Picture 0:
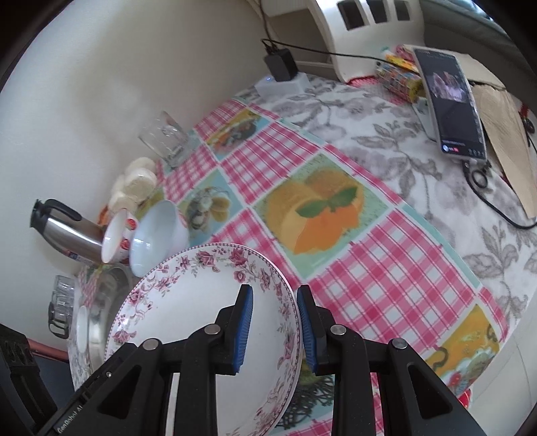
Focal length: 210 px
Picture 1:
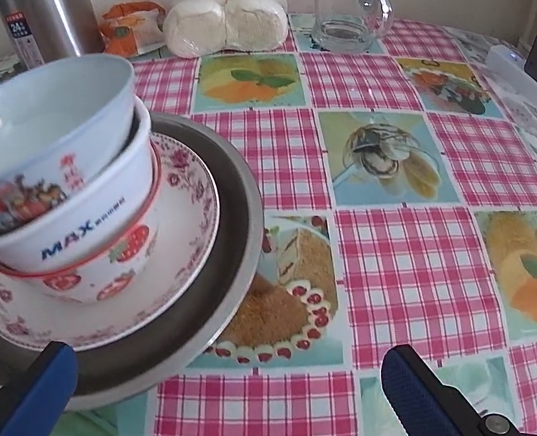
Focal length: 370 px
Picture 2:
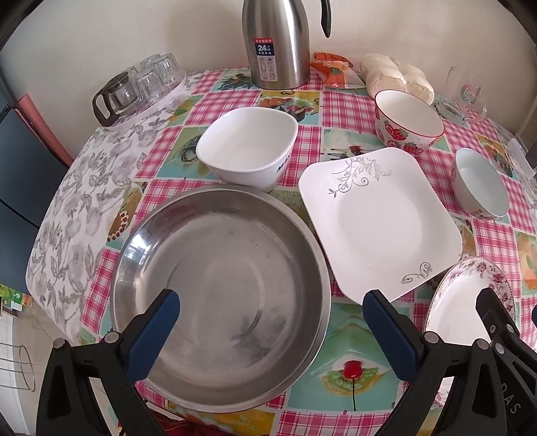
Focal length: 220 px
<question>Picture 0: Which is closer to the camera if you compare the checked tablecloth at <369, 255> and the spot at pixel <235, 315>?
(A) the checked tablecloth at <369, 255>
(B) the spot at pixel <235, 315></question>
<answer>B</answer>
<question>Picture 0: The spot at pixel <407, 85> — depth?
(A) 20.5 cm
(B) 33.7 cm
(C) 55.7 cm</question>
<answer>A</answer>
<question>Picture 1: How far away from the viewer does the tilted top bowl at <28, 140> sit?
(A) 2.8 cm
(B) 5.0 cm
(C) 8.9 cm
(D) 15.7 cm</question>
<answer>D</answer>
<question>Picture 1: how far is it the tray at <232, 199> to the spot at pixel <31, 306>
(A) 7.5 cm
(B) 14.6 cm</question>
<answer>B</answer>
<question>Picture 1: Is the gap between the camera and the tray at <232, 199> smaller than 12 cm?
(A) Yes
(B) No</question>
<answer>B</answer>
